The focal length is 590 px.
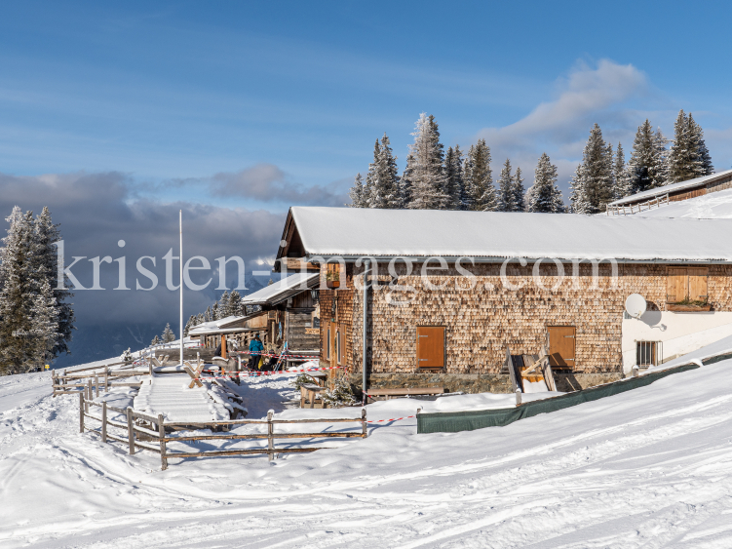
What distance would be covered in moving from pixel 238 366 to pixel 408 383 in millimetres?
8790

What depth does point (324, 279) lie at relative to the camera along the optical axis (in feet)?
68.7

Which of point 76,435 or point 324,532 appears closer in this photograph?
point 324,532

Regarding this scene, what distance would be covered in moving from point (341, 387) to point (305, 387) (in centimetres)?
172

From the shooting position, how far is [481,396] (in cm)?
1897

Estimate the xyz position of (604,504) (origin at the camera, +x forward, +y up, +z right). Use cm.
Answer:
(800, -303, 314)

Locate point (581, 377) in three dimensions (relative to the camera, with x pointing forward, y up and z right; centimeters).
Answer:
(2170, -370, 768)

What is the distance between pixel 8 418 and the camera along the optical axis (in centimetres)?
1864

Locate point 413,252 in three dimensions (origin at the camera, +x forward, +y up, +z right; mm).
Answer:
(20138, 751, 1589)

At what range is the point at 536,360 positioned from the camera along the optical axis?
20.9 m

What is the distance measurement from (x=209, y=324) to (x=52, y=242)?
14174 millimetres

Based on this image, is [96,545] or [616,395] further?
[616,395]

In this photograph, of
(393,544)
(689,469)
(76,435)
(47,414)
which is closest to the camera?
(393,544)

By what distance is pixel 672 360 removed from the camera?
22.3 meters

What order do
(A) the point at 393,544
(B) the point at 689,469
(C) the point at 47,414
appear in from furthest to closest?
(C) the point at 47,414 > (B) the point at 689,469 > (A) the point at 393,544

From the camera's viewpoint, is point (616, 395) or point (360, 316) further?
point (360, 316)

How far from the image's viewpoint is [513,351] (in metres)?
20.9

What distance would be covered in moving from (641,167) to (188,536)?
2983 inches

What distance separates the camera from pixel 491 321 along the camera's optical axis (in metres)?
20.8

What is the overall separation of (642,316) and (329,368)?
11567 millimetres

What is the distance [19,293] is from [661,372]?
40.5 m

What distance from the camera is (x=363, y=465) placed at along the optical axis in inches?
469

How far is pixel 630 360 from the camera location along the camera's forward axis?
869 inches
